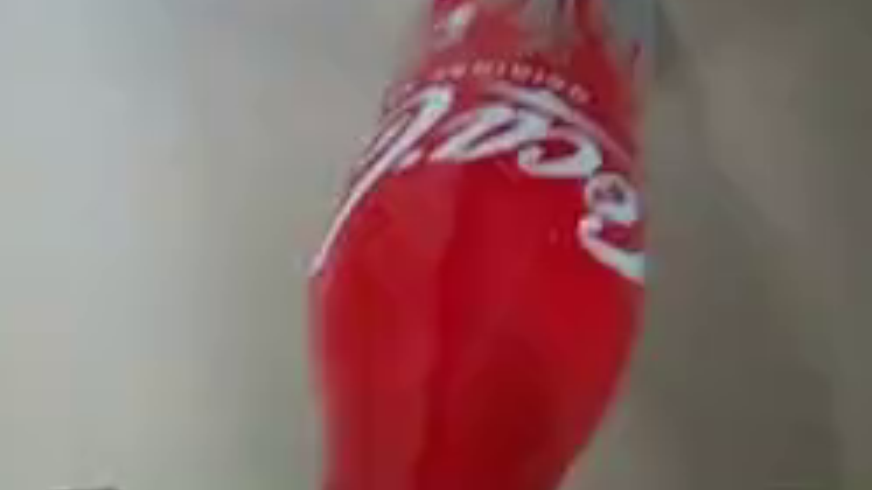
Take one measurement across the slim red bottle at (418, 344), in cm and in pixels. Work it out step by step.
True span ≈ 4.6 cm
Opposite edges: (311, 310), (608, 405)
Span in the image = √((608 − 311)² + (405 − 310)²) = 312 px
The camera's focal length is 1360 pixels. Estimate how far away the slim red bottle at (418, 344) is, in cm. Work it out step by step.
Depth = focal length × true span ÷ span in the image = 1360 × 4.6 ÷ 312 = 20.1 cm
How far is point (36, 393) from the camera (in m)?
0.38
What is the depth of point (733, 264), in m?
0.33
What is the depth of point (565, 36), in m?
0.24
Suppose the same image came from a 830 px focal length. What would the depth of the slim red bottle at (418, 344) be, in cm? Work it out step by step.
Depth = focal length × true span ÷ span in the image = 830 × 4.6 ÷ 312 = 12.2 cm
